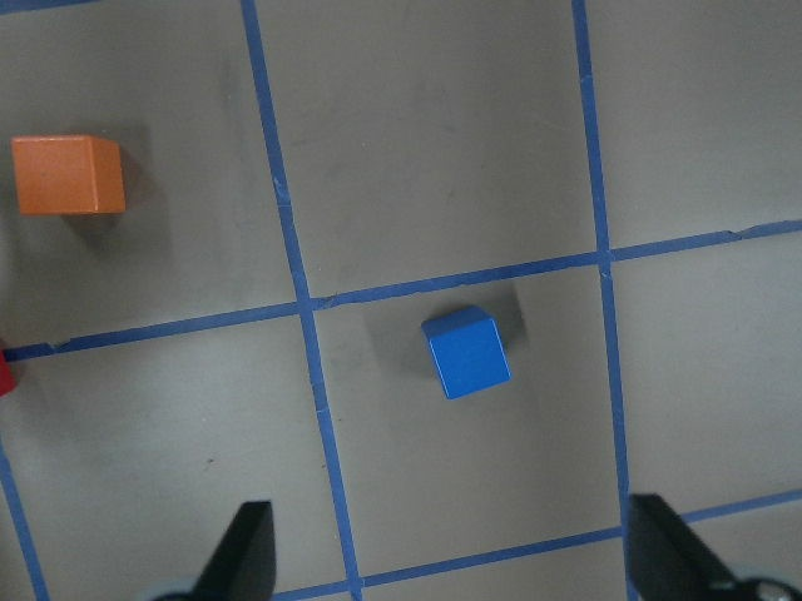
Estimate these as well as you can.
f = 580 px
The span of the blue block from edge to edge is 4.9 cm.
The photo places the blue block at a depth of 40.7 cm.
